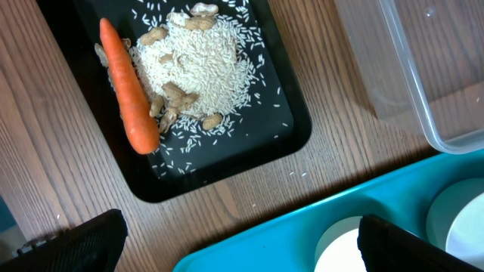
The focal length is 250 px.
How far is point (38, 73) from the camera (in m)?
0.27
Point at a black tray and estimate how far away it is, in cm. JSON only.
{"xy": [243, 151], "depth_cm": 26.8}
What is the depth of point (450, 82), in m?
0.25
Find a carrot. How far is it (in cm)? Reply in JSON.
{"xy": [140, 124], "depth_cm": 24.0}
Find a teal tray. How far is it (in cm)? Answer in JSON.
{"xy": [273, 248], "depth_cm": 28.5}
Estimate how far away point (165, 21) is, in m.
0.24
